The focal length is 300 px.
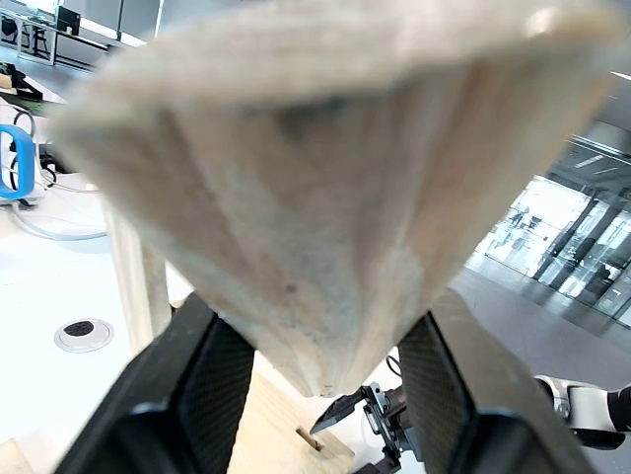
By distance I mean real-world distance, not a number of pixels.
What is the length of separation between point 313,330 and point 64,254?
0.59 m

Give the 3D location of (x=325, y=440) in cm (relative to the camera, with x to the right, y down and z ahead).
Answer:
(0.5, 21.9, 35.8)

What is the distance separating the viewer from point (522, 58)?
3.4 cm

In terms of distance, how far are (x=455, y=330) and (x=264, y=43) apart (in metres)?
0.06

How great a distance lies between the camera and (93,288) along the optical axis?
17.43 inches

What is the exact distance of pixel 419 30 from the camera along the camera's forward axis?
37 millimetres

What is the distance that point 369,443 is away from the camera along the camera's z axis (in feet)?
1.26

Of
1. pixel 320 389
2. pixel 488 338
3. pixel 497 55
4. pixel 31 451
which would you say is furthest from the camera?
pixel 31 451

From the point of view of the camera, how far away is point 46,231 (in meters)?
0.51

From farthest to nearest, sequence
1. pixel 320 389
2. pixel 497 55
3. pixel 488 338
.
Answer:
pixel 320 389 → pixel 488 338 → pixel 497 55

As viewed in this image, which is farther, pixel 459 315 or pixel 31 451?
pixel 31 451

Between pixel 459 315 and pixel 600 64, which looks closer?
pixel 600 64

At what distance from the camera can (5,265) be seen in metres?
0.42

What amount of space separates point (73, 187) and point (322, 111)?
87.1 cm

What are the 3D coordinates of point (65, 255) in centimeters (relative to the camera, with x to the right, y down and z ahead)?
(-41.6, -0.4, 48.5)

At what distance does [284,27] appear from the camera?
40 mm

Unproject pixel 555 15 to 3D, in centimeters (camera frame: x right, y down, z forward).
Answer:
(2.7, -2.8, 3.4)

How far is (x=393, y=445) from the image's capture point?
1.075ft

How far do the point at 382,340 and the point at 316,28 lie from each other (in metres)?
0.06

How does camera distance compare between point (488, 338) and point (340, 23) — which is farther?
point (488, 338)

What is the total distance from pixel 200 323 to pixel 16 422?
0.35 metres

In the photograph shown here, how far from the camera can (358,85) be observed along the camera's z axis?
34mm
